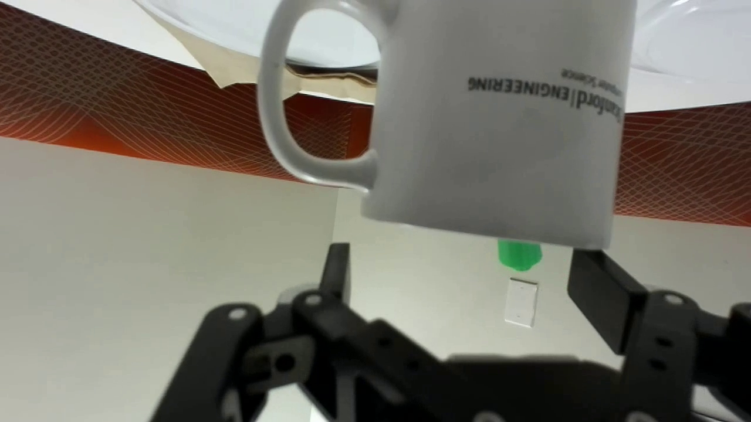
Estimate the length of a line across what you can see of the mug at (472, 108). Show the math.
True span ≈ 12.0 cm
Opposite edges: (257, 84), (622, 125)
Span in pixels = √((622 - 257)² + (125 - 84)²) = 367 px
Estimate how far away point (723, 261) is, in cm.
95.7
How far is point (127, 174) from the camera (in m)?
1.024
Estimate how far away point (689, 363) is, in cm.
8.5
